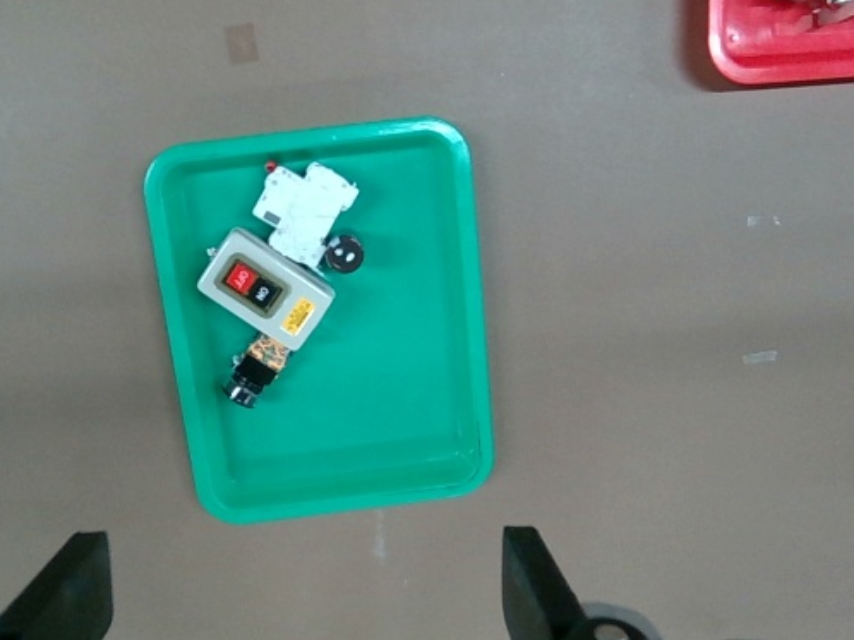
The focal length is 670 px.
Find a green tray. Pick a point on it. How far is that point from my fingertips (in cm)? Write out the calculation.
Where the fingertips would meet: pixel (310, 541), depth: about 16.4 cm
Green tray: pixel (374, 419), depth: about 60.4 cm
Ahead = object depth - fingertip depth = 60.4 - 16.4 = 44.0 cm
Right of the fingertips: about 3.1 cm
Down from the fingertips: about 5.5 cm
Total distance = sqrt(ahead^2 + right^2 + down^2) = sqrt(44.0^2 + 3.1^2 + 5.5^2) = 44.5 cm
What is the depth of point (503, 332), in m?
0.595
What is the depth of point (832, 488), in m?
0.641
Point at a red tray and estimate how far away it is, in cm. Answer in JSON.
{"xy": [763, 42], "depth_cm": 55.2}
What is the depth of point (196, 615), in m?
0.638
